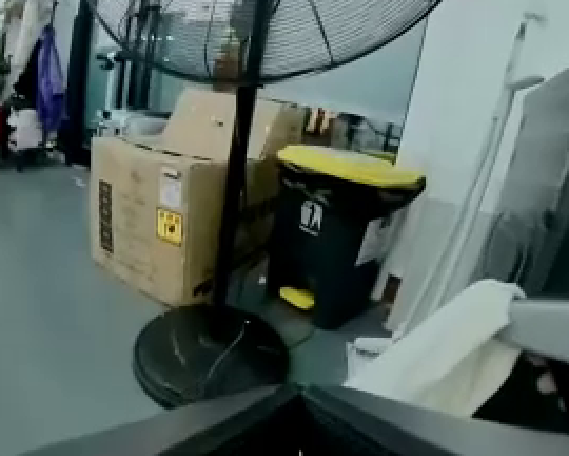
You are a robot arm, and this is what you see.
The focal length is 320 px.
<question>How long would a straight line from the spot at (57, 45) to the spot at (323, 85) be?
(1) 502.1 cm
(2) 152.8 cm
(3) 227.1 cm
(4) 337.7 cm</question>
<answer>(3) 227.1 cm</answer>
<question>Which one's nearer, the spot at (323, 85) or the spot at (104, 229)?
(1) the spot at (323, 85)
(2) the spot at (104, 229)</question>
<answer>(2) the spot at (104, 229)</answer>
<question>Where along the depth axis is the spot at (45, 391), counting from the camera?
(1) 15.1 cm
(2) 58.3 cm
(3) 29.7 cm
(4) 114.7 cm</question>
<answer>(2) 58.3 cm</answer>
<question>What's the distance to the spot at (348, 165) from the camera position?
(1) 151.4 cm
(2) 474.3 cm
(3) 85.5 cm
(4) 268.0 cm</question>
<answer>(3) 85.5 cm</answer>
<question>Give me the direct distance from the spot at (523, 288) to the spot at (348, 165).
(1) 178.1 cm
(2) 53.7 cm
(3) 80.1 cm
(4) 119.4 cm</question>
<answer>(2) 53.7 cm</answer>
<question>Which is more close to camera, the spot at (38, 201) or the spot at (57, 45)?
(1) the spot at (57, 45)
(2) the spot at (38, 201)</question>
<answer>(2) the spot at (38, 201)</answer>
